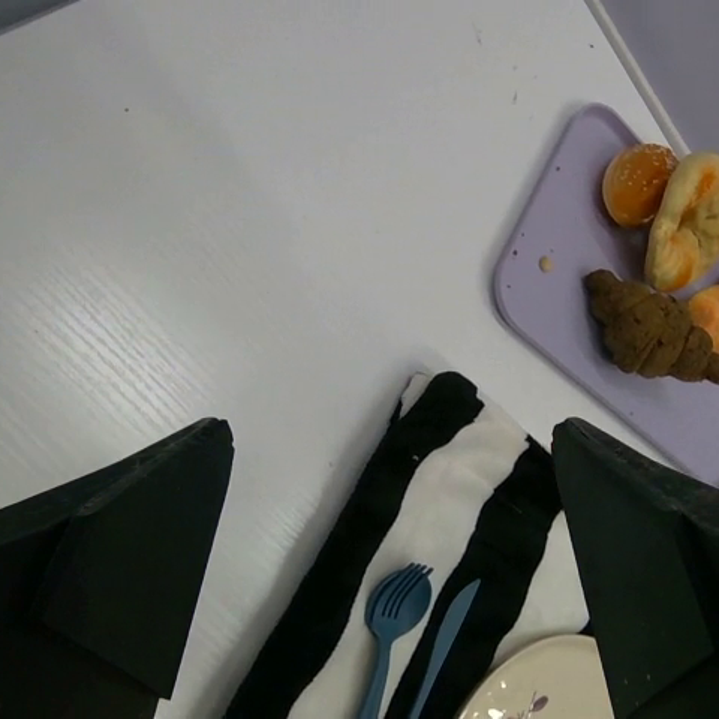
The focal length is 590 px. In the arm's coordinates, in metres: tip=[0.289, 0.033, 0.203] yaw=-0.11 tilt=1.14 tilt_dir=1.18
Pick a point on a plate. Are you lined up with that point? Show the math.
Plate: at (551, 680)
Spot straight below the gripper: (224, 452)
Offset right in the picture ≈ 0.219 m
Offset up in the picture ≈ -0.151 m
Picture right, in the arm's axes = (cos(yaw), sin(yaw)) = (cos(-0.11), sin(-0.11)) = (0.994, -0.110)
Picture up, in the arm's axes = (-sin(yaw), cos(yaw)) = (0.110, 0.994)
Move = offset right · picture right + offset up · picture up = 0.219 · (0.994, -0.110) + (-0.151) · (0.110, 0.994) = (0.201, -0.174) m
Goal = tip + move = (0.289, 0.033) + (0.201, -0.174) = (0.490, -0.141) m
Distance to move = √(0.201² + (-0.174)²) = 0.266 m
Lined up (within 0.02 m)? 0.266 ≥ 0.02, so no
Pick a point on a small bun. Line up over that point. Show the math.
Small bun: at (638, 173)
Spot straight below the gripper: (224, 452)
Offset right in the picture ≈ 0.289 m
Offset up in the picture ≈ 0.212 m
Picture right, in the arm's axes = (cos(yaw), sin(yaw)) = (cos(-0.11), sin(-0.11)) = (0.994, -0.110)
Picture up, in the arm's axes = (-sin(yaw), cos(yaw)) = (0.110, 0.994)
Move = offset right · picture right + offset up · picture up = 0.289 · (0.994, -0.110) + 0.212 · (0.110, 0.994) = (0.311, 0.179) m
Goal = tip + move = (0.289, 0.033) + (0.311, 0.179) = (0.600, 0.212) m
Distance to move = √(0.311² + 0.179²) = 0.359 m
Lined up to begin with (within 0.02 m)? 0.359 ≥ 0.02, so no
